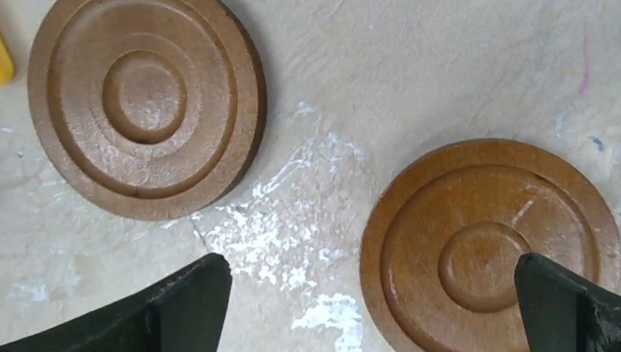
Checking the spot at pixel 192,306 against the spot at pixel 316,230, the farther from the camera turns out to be the spot at pixel 316,230.
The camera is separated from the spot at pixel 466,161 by 20.1 cm.
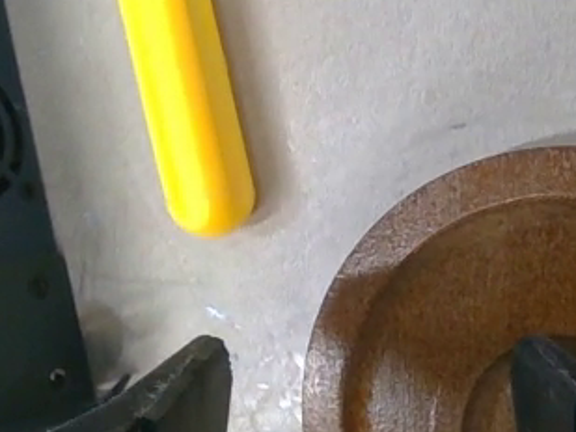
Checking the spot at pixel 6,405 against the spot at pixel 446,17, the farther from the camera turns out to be the spot at pixel 6,405.
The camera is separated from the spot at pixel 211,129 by 17.3 cm.
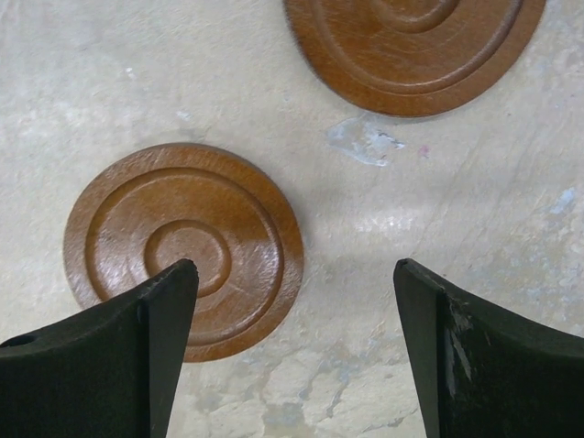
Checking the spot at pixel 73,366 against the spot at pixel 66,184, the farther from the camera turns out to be the spot at pixel 66,184.
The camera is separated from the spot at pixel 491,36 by 16.5 cm.
